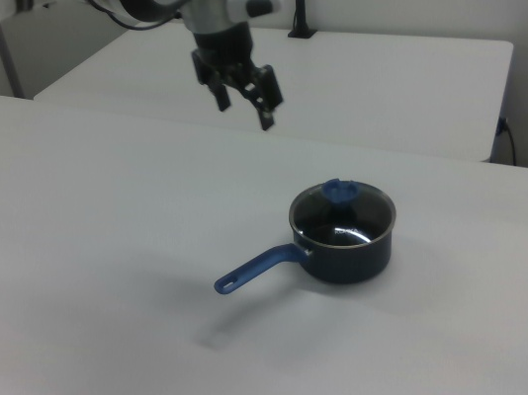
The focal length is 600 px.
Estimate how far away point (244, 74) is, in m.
0.794
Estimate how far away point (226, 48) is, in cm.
76.6
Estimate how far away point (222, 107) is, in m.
0.907
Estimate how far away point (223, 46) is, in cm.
76.5
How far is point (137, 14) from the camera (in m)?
0.657
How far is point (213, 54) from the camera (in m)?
0.775
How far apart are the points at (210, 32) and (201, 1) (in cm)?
5.2
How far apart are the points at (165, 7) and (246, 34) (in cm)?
15.2
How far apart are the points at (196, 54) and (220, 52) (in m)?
0.093
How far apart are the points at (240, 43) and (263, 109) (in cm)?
9.8
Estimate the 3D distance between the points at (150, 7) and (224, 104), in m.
0.283
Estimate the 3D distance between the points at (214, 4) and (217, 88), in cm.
18.5
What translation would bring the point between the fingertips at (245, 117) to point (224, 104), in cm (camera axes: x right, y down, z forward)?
-3.0, -2.1, 2.4
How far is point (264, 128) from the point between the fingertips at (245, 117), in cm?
5.1
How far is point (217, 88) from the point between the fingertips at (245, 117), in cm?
6.0
